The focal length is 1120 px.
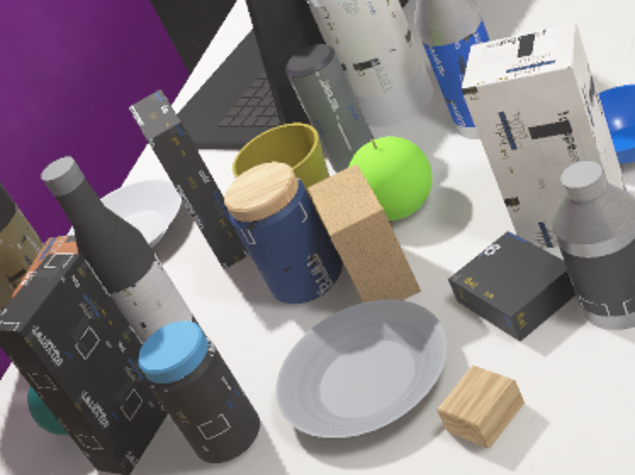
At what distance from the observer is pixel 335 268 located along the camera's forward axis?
103.3 cm

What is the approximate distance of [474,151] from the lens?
1115mm

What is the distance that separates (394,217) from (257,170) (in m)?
0.141

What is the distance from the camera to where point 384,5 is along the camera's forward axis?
44.86 inches

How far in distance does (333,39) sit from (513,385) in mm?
473

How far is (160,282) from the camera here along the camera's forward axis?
97.8 centimetres

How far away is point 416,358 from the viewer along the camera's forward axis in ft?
3.013

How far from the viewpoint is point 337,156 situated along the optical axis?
45.42 inches

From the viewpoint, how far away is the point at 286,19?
1.174 m

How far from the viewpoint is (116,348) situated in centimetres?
93.9

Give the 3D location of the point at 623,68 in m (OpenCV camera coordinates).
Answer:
(0.307, -0.169, 1.123)

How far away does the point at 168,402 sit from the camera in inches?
34.50

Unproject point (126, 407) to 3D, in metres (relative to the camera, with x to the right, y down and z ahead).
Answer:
(-0.162, 0.144, 0.950)

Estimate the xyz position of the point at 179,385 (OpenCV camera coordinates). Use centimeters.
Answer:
(-10.6, 11.4, 86.3)
